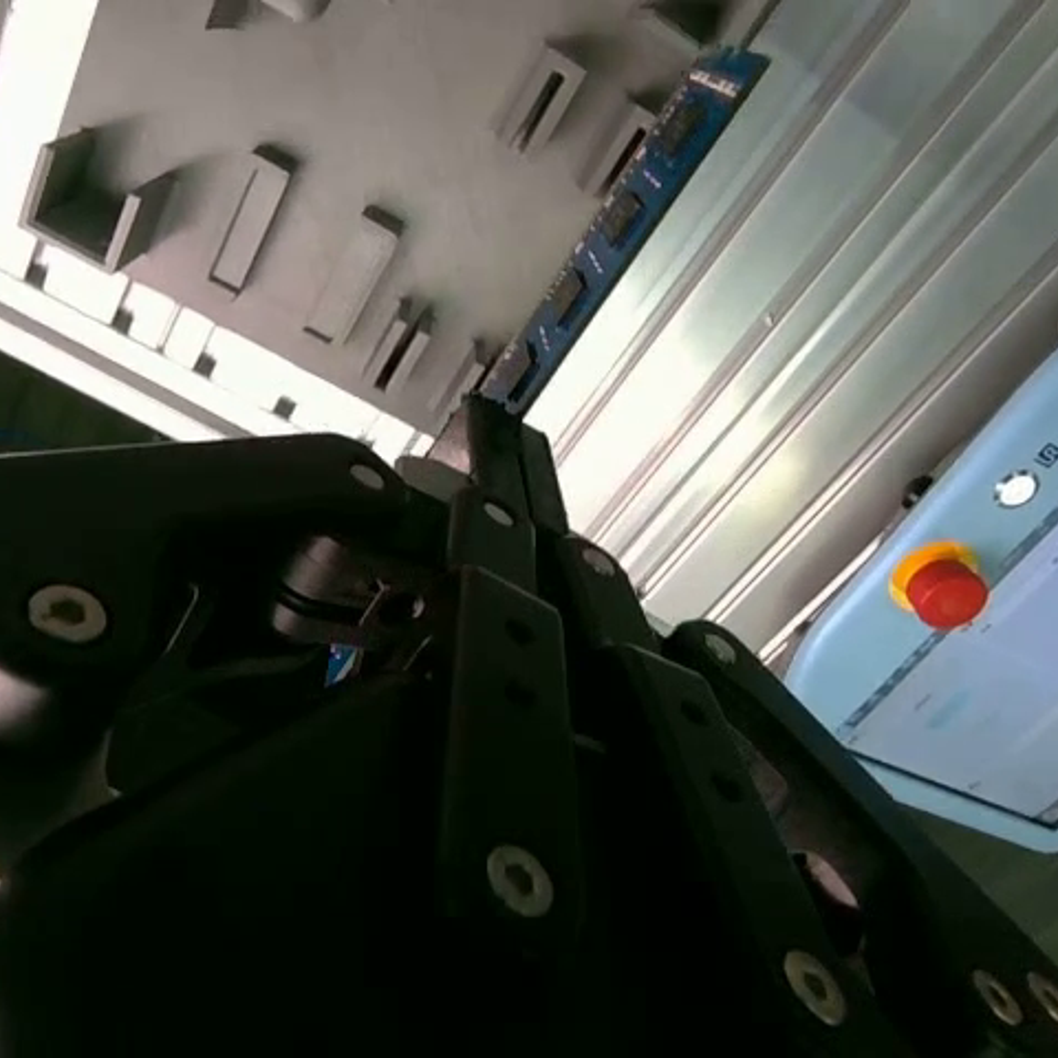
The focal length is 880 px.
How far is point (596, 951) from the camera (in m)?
0.072
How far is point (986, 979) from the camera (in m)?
0.085
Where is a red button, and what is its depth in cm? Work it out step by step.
Location: (946, 594)
Edge pixels: (921, 568), (972, 620)
Size in pixels = √((972 - 921)² + (620 - 568)²) = 73 px
True size ≈ 3.0 cm
Depth = focal length × true size / size in pixels = 880 × 3.0 / 73 = 36.2 cm
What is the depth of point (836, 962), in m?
0.072
